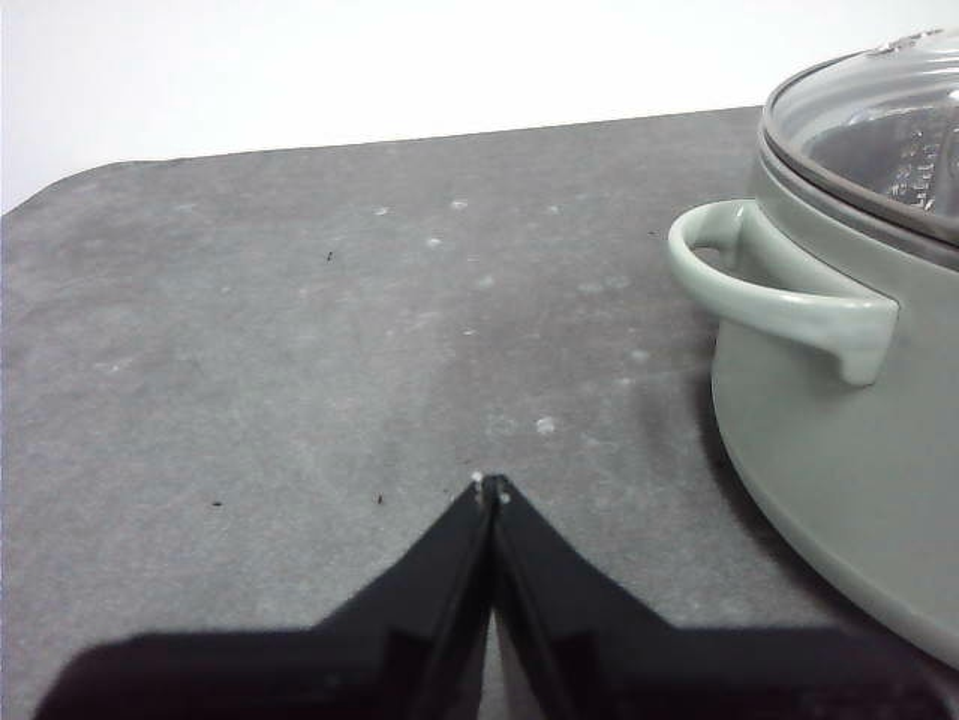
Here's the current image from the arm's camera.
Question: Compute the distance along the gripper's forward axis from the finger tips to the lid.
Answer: Roughly 18.2 cm

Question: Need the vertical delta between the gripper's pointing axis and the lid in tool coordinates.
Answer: 6.5 cm up

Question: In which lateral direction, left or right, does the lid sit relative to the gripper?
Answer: Right

